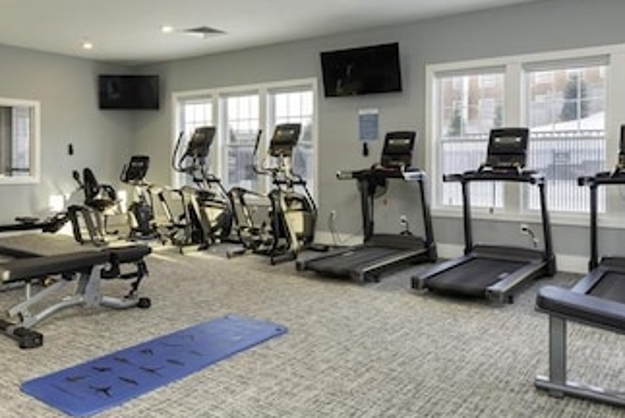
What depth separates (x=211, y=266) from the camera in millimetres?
6407

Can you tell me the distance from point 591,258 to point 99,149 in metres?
7.38

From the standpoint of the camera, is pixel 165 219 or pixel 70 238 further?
pixel 165 219

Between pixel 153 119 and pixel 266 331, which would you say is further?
pixel 153 119

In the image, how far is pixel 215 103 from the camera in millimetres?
8989

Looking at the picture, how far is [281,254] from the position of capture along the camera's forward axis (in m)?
7.01

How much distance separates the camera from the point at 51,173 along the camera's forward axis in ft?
28.3

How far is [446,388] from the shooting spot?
3.22 meters

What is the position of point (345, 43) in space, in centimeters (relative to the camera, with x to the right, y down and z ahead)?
(42, -230, 773)

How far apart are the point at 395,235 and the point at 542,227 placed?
1.64 metres

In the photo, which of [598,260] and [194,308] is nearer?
[194,308]

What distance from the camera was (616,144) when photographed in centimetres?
624

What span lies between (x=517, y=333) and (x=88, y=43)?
269 inches

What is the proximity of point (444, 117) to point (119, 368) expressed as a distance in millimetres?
5284

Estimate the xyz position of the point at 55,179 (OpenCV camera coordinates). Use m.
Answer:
(-4.24, -0.49, 8.69)

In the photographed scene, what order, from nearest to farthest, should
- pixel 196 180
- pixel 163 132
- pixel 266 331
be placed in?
pixel 266 331
pixel 196 180
pixel 163 132

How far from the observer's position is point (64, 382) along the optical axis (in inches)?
117

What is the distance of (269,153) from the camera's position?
296 inches

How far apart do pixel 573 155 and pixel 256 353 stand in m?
4.53

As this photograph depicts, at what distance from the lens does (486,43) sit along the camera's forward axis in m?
6.76

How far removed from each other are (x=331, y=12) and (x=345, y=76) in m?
1.11

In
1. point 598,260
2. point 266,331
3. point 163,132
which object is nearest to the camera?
point 266,331

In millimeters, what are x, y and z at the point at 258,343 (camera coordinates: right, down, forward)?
(-379, 868, 3753)
